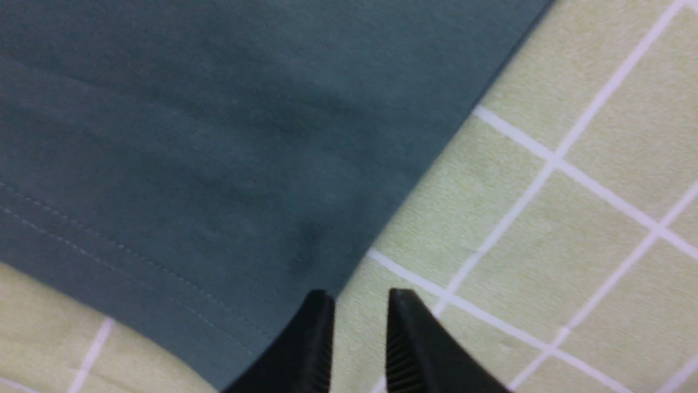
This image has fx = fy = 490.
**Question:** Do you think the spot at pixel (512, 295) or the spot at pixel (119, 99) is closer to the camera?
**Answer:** That's the spot at pixel (119, 99).

